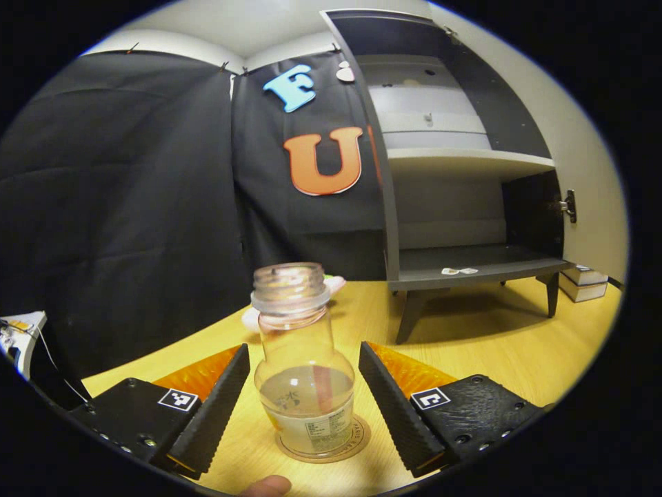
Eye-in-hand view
The camera's distance to the small grey cabinet located at (463, 207) comes out to 47.2 cm.
From the lens, the surface at (305, 113) is about 73.8 cm away.
Measured from the camera, the surface at (352, 304) is 54.4 cm away.
The 3D distance between the small grey cabinet located at (463, 207) and the surface at (345, 230) comes to 38.2 cm.
